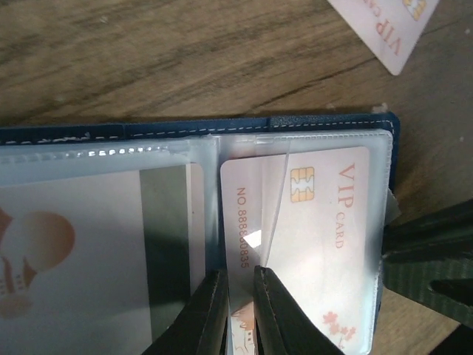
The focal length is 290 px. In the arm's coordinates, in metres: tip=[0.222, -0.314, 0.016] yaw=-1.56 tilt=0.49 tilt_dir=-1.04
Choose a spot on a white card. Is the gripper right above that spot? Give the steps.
White card: pixel (324, 245)
Spot straight below the gripper: (241, 285)
Offset right in the picture ≈ 0.031 m
Offset up in the picture ≈ 0.010 m
Picture right, in the arm's axes = (cos(yaw), sin(yaw)) = (cos(-1.56), sin(-1.56)) = (0.011, -1.000)
Picture up, in the arm's axes = (-sin(yaw), cos(yaw)) = (1.000, 0.011)
Move = offset right × picture right + offset up × picture up = 0.031 × (0.011, -1.000) + 0.010 × (1.000, 0.011) = (0.010, -0.031) m
Goal = tip + move = (0.222, -0.314) + (0.010, -0.031) = (0.232, -0.345) m
Distance to move = √(0.010² + (-0.031)²) = 0.033 m
Lined up (within 0.02 m)? 0.033 ≥ 0.02, so no
